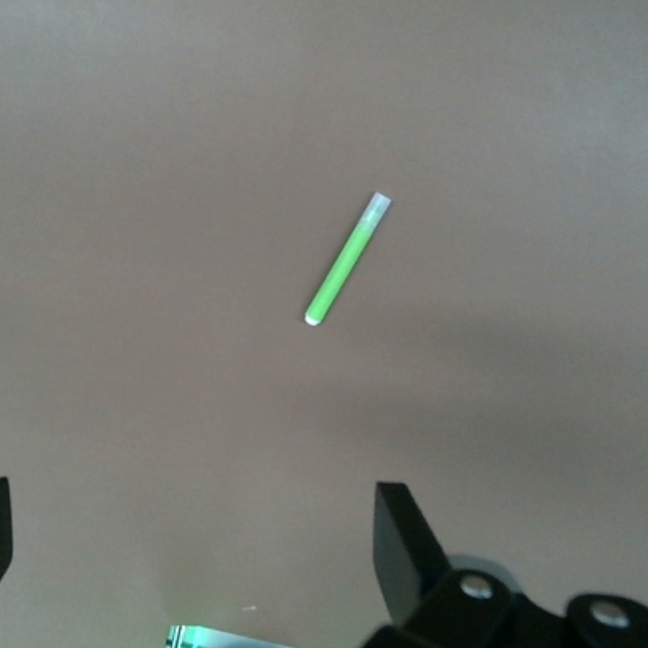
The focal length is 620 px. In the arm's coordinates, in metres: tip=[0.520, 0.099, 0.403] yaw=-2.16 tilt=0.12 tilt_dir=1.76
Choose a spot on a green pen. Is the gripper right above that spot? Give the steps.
Green pen: pixel (380, 203)
Where the gripper would land: (261, 248)
Gap right in the image: about 0.104 m
Gap up in the image: about 0.041 m
Image right, in the arm's axes = (cos(yaw), sin(yaw)) = (cos(-2.16), sin(-2.16)) = (-0.556, -0.831)
Image up, in the arm's axes = (-sin(yaw), cos(yaw)) = (0.831, -0.556)
Move = gap right * image right + gap up * image up = 0.104 * (-0.556, -0.831) + 0.041 * (0.831, -0.556) = (-0.024, -0.109) m
Target = tip + move = (0.520, 0.099) + (-0.024, -0.109) = (0.496, -0.010) m
Distance to move = sqrt((-0.024)^2 + (-0.109)^2) = 0.112 m
Lined up (within 0.02 m)? 0.112 >= 0.02, so no
